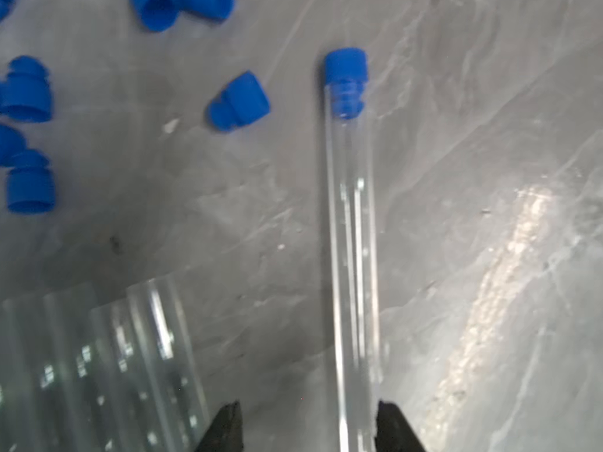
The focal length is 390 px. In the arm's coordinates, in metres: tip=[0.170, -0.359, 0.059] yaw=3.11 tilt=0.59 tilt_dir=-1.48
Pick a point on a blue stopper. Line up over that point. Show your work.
Blue stopper: at (345, 71)
Spot straight below the gripper: (327, 367)
Gap right in the image ≈ 0.008 m
Gap up in the image ≈ 0.097 m
Image right, in the arm's axes = (cos(yaw), sin(yaw)) = (cos(3.11), sin(3.11)) = (-1.000, 0.032)
Image up, in the arm's axes = (-sin(yaw), cos(yaw)) = (-0.032, -1.000)
Move = gap right * image right + gap up * image up = 0.008 * (-1.000, 0.032) + 0.097 * (-0.032, -1.000) = (-0.011, -0.097) m
Target = tip + move = (0.170, -0.359) + (-0.011, -0.097) = (0.159, -0.456) m
Length of the move = sqrt((-0.011)^2 + (-0.097)^2) = 0.098 m
Lined up already (within 0.02 m)? 0.098 >= 0.02, so no
